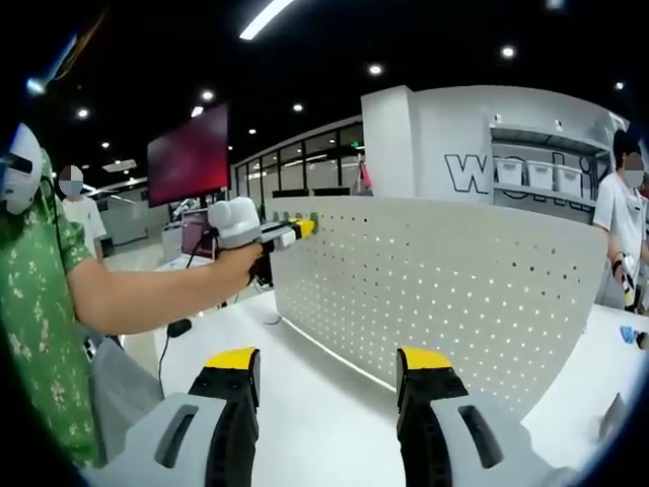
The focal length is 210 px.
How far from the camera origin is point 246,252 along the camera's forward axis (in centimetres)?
31.5

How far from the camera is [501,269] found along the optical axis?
193 mm

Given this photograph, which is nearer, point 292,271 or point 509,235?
point 509,235

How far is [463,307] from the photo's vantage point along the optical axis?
0.239 metres

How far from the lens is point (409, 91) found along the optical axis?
80.85 inches

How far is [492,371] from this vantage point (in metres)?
0.207

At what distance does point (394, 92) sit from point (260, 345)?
297.0 cm

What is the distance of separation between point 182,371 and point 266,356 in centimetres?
23.7

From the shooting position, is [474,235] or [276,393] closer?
[474,235]

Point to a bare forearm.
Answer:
[153,290]

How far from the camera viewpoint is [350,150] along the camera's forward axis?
12.036ft

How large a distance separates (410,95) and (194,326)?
3.091m

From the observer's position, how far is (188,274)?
0.264 metres

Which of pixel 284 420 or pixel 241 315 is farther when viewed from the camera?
pixel 241 315

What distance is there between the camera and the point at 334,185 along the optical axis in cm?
415.3

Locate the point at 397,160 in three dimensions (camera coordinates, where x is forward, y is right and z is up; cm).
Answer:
(240.1, 85.2, 112.1)

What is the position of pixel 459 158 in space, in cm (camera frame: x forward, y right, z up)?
(204.4, 157.6, 110.7)

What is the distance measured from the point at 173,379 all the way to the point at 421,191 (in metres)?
2.911
